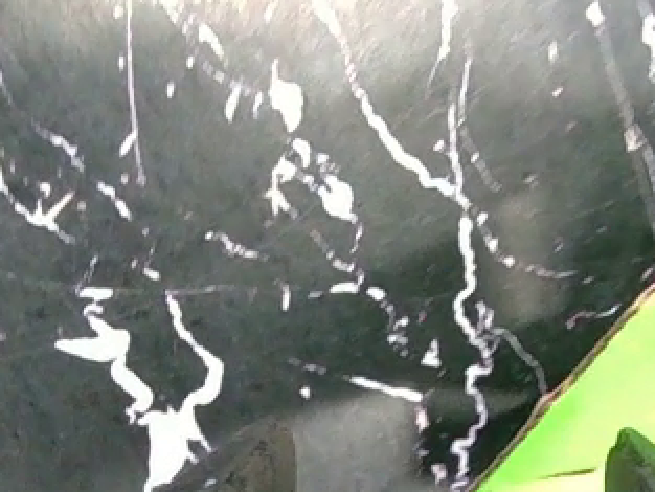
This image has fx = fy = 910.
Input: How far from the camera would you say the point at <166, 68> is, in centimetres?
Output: 18.4 centimetres
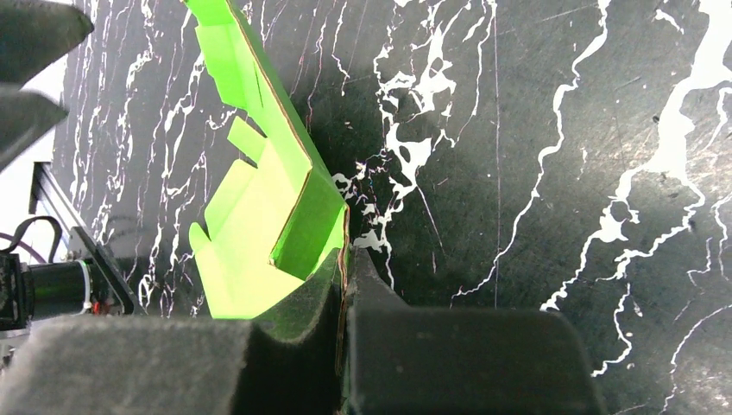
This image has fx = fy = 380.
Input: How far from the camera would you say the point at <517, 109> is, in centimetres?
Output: 15.4 centimetres
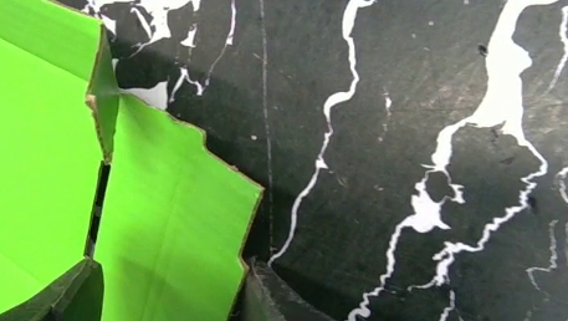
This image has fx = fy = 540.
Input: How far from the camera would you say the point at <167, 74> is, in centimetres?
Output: 16.4 centimetres
